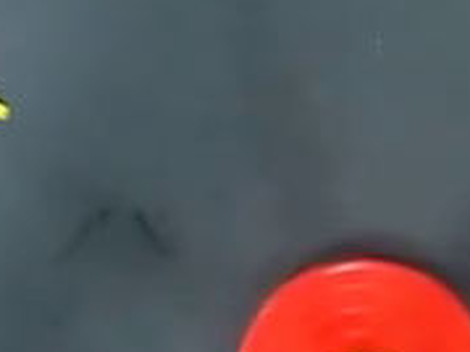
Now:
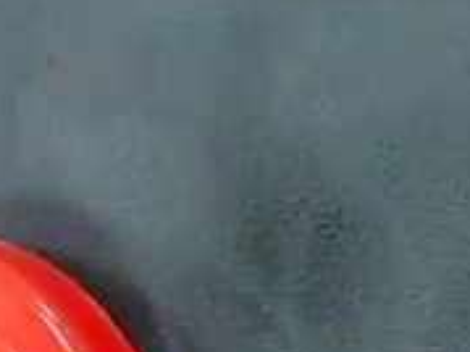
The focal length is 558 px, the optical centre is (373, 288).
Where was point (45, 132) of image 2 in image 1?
[368, 207]
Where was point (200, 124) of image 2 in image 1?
[445, 190]
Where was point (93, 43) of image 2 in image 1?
[374, 161]
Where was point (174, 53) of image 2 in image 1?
[420, 161]
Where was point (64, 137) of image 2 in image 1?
[380, 208]
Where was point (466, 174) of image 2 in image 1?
out of view
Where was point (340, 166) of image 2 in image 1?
out of view
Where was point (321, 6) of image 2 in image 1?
out of view
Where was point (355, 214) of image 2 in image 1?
out of view
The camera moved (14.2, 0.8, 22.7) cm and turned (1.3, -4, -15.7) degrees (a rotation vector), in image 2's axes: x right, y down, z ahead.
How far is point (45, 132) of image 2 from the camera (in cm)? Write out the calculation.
Same point in image 1: (368, 207)
Lens distortion: too large to triangulate
Depth ~ 15.2 cm
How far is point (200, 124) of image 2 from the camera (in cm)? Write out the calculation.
Same point in image 1: (445, 190)
Lens distortion: too large to triangulate
Depth ~ 15.1 cm
